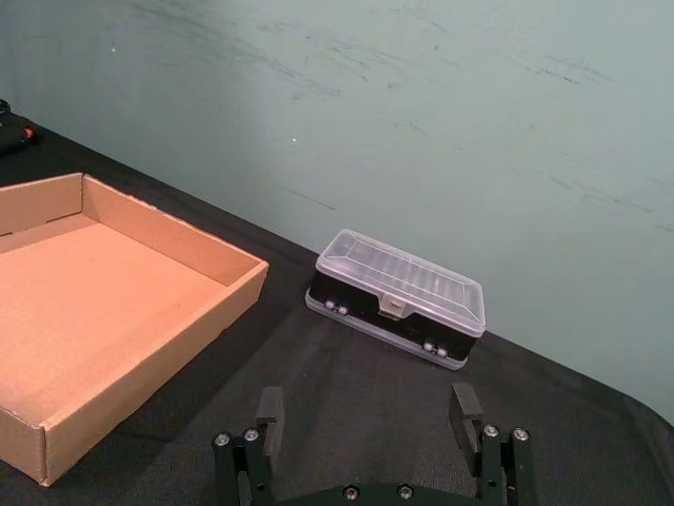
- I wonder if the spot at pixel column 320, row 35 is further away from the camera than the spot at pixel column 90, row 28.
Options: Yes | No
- No
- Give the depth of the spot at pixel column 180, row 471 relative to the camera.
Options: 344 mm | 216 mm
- 216 mm
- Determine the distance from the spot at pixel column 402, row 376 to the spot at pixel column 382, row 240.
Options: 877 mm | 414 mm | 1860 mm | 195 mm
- 414 mm
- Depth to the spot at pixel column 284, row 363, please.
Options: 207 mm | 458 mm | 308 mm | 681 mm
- 308 mm
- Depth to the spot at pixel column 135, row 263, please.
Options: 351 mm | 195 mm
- 351 mm
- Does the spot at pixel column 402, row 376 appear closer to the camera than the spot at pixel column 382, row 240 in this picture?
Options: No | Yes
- Yes
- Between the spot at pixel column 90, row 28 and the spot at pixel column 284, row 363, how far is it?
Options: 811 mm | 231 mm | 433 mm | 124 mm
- 811 mm
